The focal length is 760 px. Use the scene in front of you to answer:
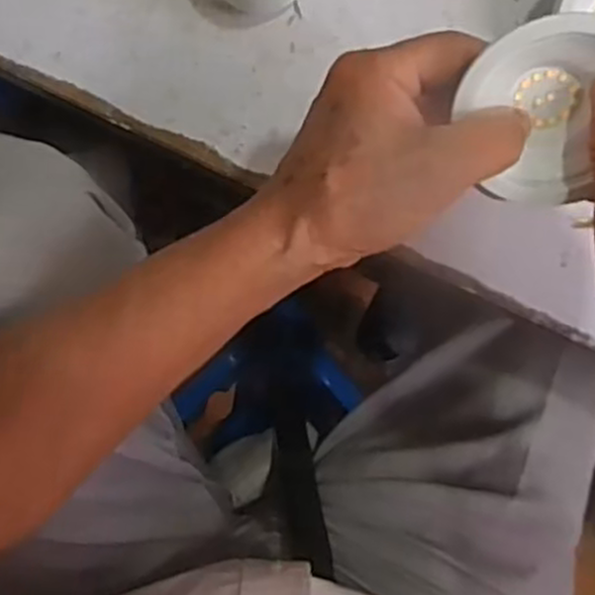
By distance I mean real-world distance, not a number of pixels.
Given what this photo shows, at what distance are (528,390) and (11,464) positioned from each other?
37.4cm

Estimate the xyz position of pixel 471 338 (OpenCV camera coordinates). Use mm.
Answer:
(120, 25, 586)

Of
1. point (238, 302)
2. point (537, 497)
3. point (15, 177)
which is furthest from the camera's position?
point (537, 497)

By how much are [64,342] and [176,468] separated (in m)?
0.19

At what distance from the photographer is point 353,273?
1056 mm

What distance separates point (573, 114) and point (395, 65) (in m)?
0.07

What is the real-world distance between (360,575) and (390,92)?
0.35 meters

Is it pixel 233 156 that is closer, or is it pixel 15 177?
pixel 15 177

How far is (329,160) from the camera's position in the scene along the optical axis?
0.926 feet

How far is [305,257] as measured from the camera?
0.956 ft

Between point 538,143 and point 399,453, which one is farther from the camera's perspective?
point 399,453

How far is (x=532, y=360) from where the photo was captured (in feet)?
1.85

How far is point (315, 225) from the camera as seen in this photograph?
0.28m

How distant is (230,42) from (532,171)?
19.1 cm

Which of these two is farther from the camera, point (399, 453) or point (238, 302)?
point (399, 453)

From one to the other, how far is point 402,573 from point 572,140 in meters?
0.33

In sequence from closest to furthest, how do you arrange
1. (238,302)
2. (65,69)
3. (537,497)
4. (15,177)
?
(238,302), (15,177), (65,69), (537,497)

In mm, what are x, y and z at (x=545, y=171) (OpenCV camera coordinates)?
(93, -51, 313)

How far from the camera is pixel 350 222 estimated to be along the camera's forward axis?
283 mm

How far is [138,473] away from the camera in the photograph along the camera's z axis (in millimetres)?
442

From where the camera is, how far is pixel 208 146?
42.3cm

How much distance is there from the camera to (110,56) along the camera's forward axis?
16.29 inches

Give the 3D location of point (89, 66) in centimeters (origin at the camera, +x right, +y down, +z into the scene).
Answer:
(-11.9, -13.3, 41.2)
